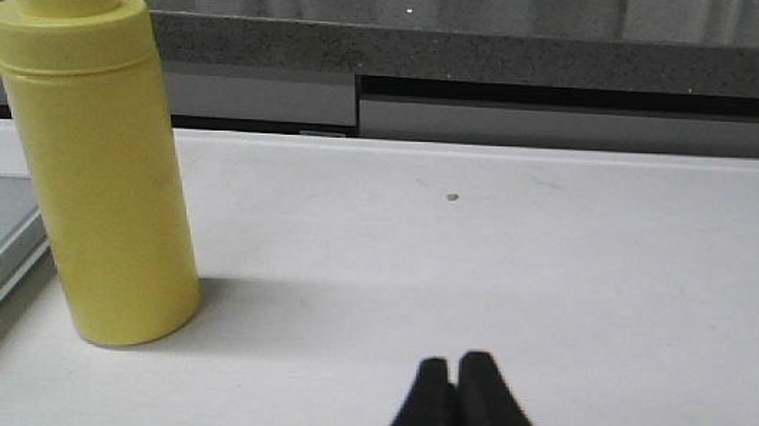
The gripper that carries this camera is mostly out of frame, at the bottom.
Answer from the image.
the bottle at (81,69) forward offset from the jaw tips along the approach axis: 19.0 cm
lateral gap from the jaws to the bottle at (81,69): Left by 15.4 cm
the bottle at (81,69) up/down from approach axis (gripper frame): Up by 2.6 cm
